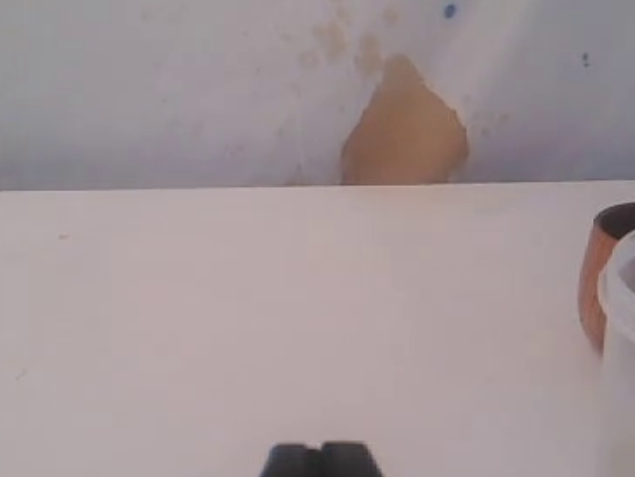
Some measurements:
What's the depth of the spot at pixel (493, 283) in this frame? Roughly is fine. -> It's 56 centimeters away.
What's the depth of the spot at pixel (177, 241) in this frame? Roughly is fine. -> It's 64 centimeters away.
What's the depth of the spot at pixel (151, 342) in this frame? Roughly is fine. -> It's 51 centimeters away.
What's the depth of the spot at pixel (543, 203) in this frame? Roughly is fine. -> It's 69 centimeters away.
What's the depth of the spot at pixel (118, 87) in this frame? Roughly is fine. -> It's 74 centimeters away.
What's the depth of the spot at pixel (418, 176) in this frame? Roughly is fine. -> It's 76 centimeters away.
